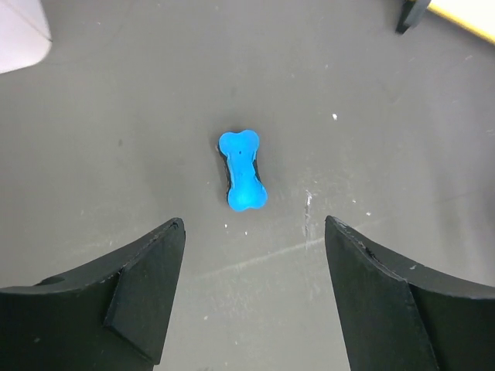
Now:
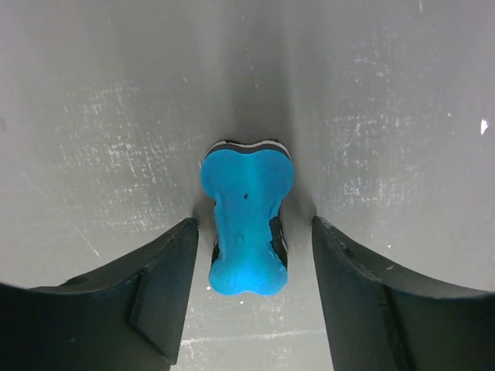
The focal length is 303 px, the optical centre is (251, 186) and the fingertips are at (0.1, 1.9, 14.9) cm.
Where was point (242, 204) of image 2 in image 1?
[239, 157]
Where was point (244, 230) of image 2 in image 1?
[242, 170]
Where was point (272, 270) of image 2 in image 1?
[259, 191]
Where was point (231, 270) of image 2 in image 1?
[238, 193]
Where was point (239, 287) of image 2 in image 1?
[244, 204]
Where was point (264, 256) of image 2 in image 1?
[253, 183]
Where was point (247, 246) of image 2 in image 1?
[244, 178]
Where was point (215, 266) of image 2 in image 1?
[230, 192]
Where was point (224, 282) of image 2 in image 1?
[236, 201]
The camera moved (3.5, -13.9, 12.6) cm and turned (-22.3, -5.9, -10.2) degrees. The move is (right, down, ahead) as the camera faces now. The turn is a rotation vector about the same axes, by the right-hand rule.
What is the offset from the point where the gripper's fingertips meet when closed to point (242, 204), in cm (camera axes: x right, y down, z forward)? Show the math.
Match in image 1: (239, 157)
Lens distortion: small
Corrected for the turn = (239, 157) rotated by (22.3, 5.9, 10.2) degrees = (288, 28)
Shift in y = 28 - 204 = -176 px
Pixels from centre = 28 - 186 = -158 px
Depth = (focal length · move down - pixels from centre · move ahead) / shift = (303 · (-13.9) - (-158) · 12.6) / (-176) = (-4211.7 - (-1990.8)) / (-176) = -2220.9 / (-176) = 12.6 cm
Right of the camera = (x - centre x) · depth / focal length = (242 - 251) · 12.6 / 303 = -0.4 cm
Down from the camera = (y - centre y) · depth / focal length = (204 - 186) · 12.6 / 303 = 0.7 cm
Offset = (right, down, depth) - fingertips = (-0.4, 0.7, 12.6) - (0.1, 1.9, 14.9) = (-0.5, -1.2, -2.3) cm
Between the fingers? no
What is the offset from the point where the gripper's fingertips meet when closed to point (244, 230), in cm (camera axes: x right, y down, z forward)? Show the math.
Match in image 1: (242, 170)
Lens distortion: small
Corrected for the turn = (242, 170) rotated by (22.3, 5.9, 10.2) degrees = (289, 44)
Shift in y = 44 - 230 = -186 px
Pixels from centre = 44 - 186 = -142 px
Depth = (focal length · move down - pixels from centre · move ahead) / shift = (303 · (-13.9) - (-142) · 12.6) / (-186) = (-4211.7 - (-1789.2)) / (-186) = -2422.5 / (-186) = 13.0 cm
Right of the camera = (x - centre x) · depth / focal length = (244 - 251) · 13.0 / 303 = -0.3 cm
Down from the camera = (y - centre y) · depth / focal length = (230 - 186) · 13.0 / 303 = 1.9 cm
Offset = (right, down, depth) - fingertips = (-0.3, 1.9, 13.0) - (0.1, 1.9, 14.9) = (-0.4, 0.0, -1.9) cm
Between the fingers? maybe
